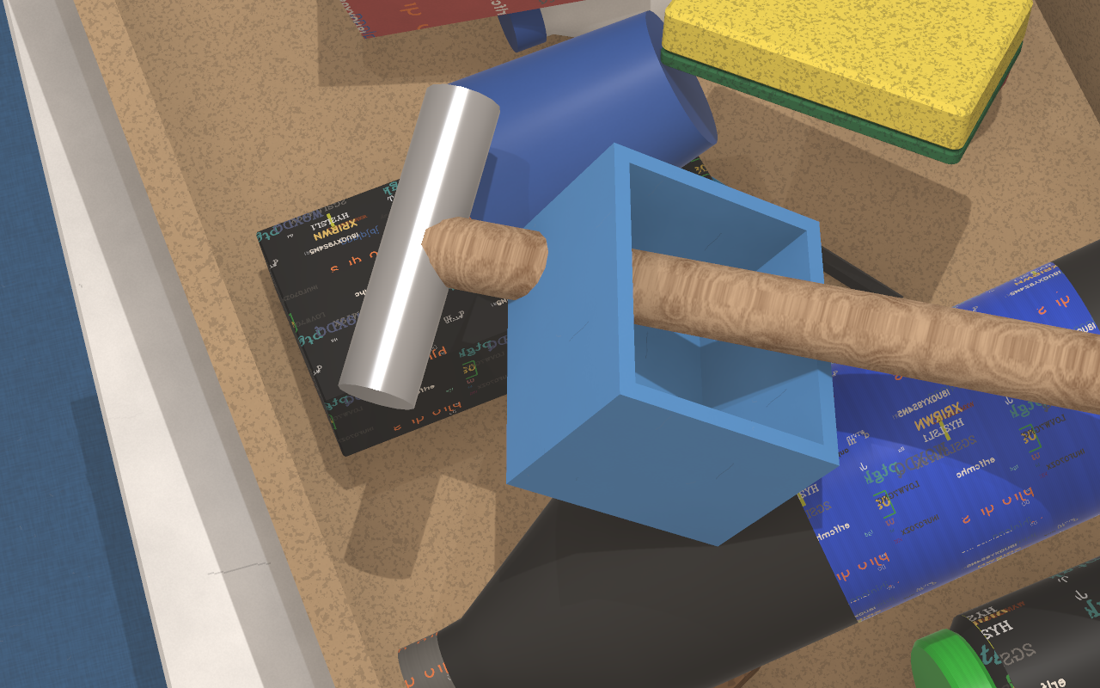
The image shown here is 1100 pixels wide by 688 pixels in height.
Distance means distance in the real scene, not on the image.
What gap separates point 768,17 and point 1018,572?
26.2cm

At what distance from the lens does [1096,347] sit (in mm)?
678

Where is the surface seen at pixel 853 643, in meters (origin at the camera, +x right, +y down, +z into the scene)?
(0.122, 0.120, 0.880)

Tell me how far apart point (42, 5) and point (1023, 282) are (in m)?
0.452

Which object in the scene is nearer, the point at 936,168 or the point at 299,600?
the point at 299,600

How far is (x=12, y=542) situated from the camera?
170.4cm

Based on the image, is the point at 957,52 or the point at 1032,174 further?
the point at 1032,174

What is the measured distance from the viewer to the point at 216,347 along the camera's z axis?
686 millimetres

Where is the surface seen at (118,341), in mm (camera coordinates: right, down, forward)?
(-180, -1, 916)

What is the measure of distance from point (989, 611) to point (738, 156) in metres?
0.230

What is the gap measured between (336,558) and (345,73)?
213mm

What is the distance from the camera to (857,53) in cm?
76.5

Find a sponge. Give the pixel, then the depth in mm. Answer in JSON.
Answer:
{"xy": [858, 61], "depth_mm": 762}

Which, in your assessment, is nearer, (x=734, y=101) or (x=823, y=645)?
(x=823, y=645)

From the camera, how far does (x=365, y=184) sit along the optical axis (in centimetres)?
93.6

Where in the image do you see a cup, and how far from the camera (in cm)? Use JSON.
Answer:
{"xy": [584, 114], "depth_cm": 79.7}

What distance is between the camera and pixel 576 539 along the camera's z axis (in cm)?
76.1

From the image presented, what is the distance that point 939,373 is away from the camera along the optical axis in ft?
2.274

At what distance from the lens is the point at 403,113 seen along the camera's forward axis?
946 millimetres
